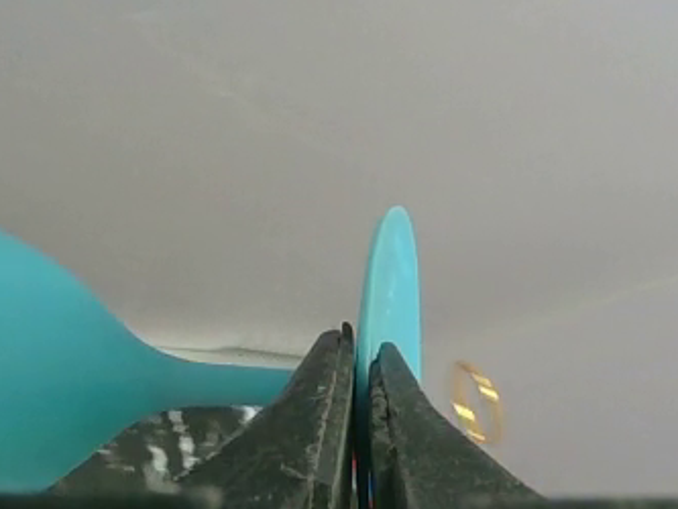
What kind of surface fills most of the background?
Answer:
A plain, pale grey surface
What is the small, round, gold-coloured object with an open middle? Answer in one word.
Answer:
Ring
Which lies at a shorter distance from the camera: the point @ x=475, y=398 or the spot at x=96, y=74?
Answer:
The spot at x=96, y=74
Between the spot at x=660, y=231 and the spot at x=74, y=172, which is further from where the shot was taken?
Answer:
The spot at x=660, y=231
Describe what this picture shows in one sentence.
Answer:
A dark gripper holds a thin turquoise object in front of a plain greyish surface, with a larger turquoise object at the left and a small gold-coloured ring shape at the right.
